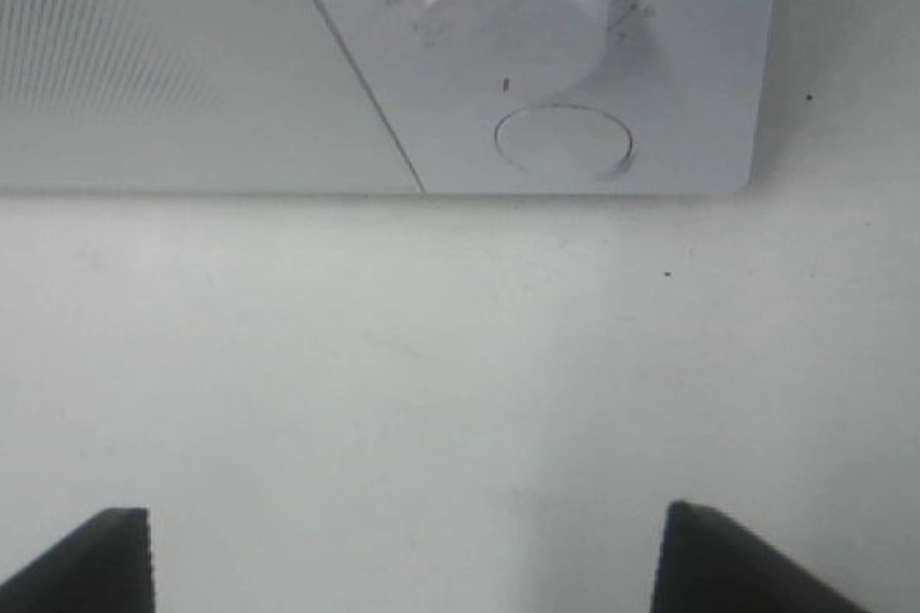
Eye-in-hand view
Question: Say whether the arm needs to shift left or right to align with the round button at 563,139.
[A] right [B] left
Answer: [A]

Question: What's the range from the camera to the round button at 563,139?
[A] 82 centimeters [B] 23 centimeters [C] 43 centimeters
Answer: [B]

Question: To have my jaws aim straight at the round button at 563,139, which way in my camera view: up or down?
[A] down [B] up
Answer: [B]

